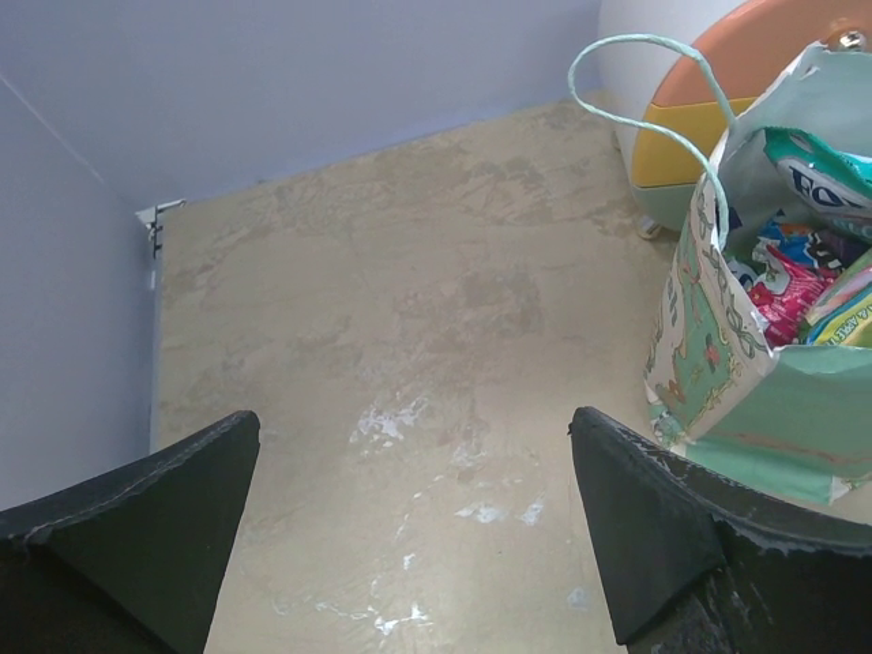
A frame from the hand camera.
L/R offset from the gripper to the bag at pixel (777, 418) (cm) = right by 20.2
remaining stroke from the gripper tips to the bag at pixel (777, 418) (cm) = 8.4
